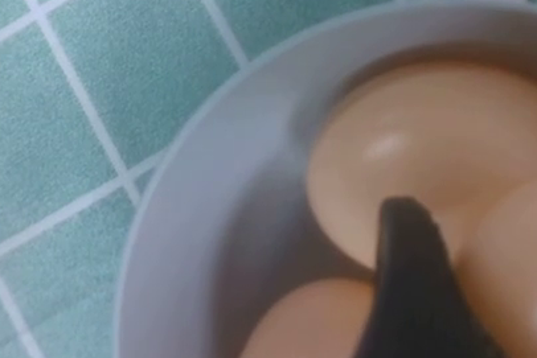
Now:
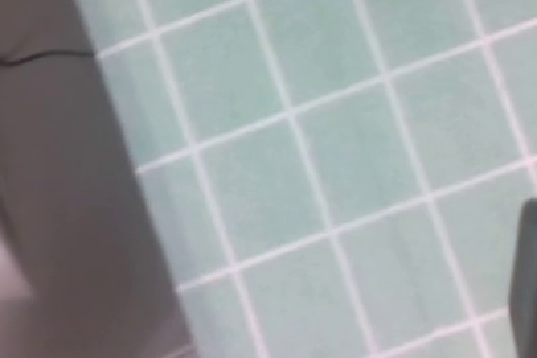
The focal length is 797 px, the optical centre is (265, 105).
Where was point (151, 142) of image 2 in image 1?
out of view
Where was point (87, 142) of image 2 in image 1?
out of view
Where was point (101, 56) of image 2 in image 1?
out of view
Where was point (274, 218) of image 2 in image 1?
out of view
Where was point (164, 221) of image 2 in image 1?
out of view
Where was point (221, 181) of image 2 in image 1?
out of view
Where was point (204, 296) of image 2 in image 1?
out of view
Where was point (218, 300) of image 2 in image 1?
out of view
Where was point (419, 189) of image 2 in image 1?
out of view
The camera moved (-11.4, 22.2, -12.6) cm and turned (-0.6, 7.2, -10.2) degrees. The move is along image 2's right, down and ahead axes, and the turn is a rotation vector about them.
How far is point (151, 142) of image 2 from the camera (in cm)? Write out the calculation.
Same point in image 1: out of view, so can't triangulate
Estimated depth ≈ 31.4 cm
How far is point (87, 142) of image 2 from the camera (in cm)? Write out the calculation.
Same point in image 1: out of view, so can't triangulate
Estimated depth ≈ 42.9 cm
